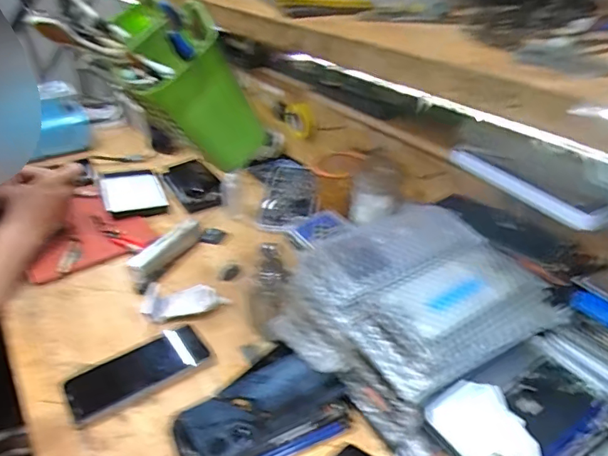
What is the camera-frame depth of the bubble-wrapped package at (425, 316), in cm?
54.0
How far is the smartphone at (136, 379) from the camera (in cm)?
58.2
